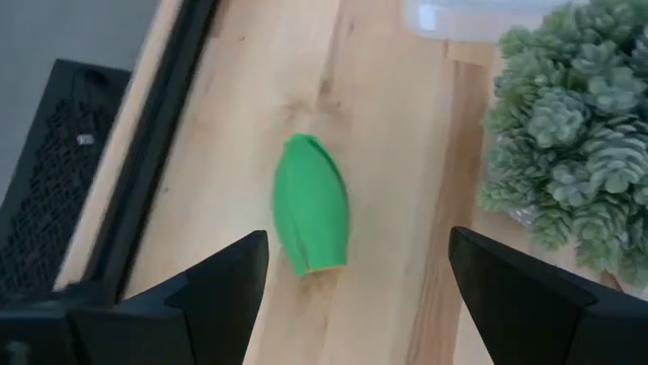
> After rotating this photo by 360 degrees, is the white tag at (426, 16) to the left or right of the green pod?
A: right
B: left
A: right
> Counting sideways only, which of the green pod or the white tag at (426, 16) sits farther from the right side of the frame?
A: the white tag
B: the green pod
B: the green pod
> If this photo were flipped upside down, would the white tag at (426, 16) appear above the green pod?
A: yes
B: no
B: no
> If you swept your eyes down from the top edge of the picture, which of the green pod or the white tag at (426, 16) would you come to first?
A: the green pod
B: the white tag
B: the white tag
